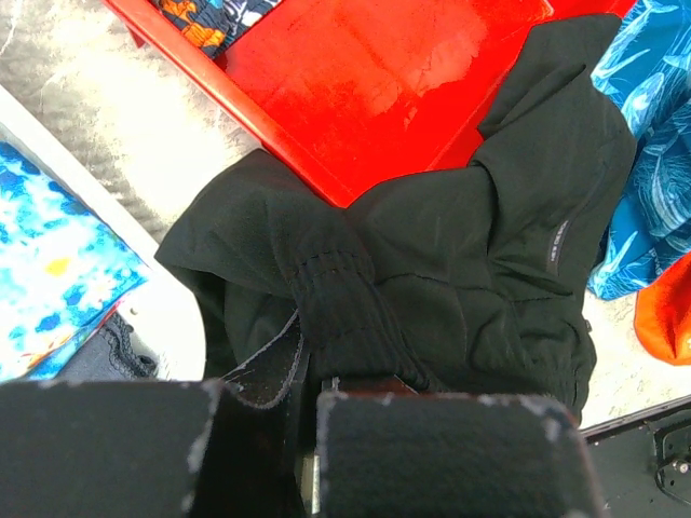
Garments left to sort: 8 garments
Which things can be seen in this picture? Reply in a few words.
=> Gripper jaws, clothes, a red tray and a white tray
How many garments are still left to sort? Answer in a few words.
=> 8 garments
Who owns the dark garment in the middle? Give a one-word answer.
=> Unknown
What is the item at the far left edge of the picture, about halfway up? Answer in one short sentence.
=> It is a piece of blue and white patterned fabric.
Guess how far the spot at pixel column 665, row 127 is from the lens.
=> 13.6 in.
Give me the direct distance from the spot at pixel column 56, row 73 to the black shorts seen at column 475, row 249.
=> 11.5 in.
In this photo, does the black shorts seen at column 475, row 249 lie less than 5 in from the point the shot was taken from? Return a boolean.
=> False
